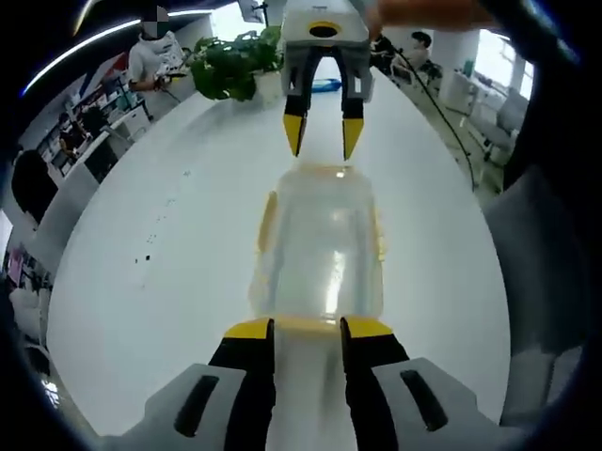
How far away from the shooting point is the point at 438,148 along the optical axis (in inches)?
14.78

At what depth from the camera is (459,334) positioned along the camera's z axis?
165mm

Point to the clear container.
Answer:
(320, 249)

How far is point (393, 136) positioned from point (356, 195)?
22.7 cm

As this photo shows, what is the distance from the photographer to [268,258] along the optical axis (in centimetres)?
24.8

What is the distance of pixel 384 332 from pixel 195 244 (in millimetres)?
279

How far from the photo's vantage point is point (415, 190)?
0.30 m

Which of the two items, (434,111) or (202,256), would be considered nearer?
(202,256)

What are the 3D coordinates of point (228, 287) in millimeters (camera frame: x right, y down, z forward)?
(-99, 77, 228)

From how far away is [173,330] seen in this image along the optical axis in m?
0.19

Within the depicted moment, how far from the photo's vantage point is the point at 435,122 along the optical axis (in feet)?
6.58

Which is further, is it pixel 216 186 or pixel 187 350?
pixel 216 186

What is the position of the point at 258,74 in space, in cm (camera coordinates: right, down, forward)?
(-14.4, -44.5, 45.3)

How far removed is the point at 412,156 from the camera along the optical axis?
0.35m

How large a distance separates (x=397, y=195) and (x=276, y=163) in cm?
22.4

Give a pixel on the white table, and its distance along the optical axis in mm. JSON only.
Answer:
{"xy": [170, 282], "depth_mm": 233}

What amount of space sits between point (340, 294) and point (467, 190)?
0.32 meters

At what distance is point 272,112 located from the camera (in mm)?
512

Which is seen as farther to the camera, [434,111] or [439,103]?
[439,103]
